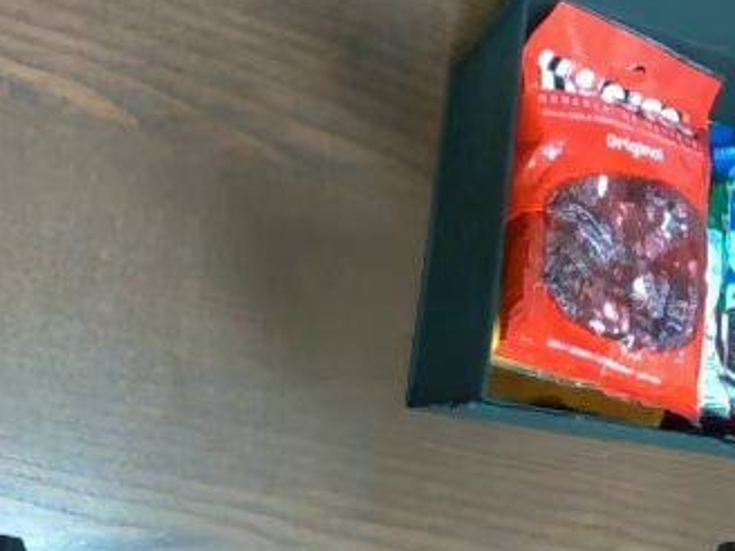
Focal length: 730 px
What depth would a depth sensor at the camera report for the spot at pixel (151, 527)? Use inches. Tell me briefly. -> It's 12.3 inches away.
Estimate the distance from the camera to the spot at pixel (108, 166). Use inches. Tell me briefly. -> Looks like 13.3 inches.
how far is the spot at pixel (178, 236) from the spot at pixel (108, 166) in real life
Use inches. Tell me briefly. -> About 1.8 inches.
Give me the depth of the spot at pixel (254, 200). Use inches. Tell me briefly. -> Close to 13.9 inches.
What's the length of the vector from the spot at pixel (529, 54) to the spot at pixel (151, 527)? Use inches. Tell me briefly. -> Looks like 10.3 inches.
The spot at pixel (178, 236) is how far from the camera? Use inches. Tell me briefly. -> That's 13.4 inches.
